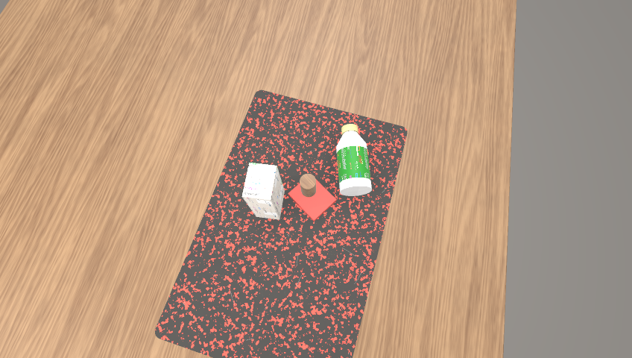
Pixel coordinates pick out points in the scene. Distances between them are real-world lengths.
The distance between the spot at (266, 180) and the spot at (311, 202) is 12.8 cm.
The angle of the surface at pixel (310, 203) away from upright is 90°.
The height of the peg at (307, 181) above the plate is 4.5 cm.
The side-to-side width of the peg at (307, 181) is 2.7 cm.
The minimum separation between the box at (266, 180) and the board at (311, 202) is 0.8 cm.
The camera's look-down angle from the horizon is 70°.
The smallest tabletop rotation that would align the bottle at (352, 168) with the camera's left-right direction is 87°.
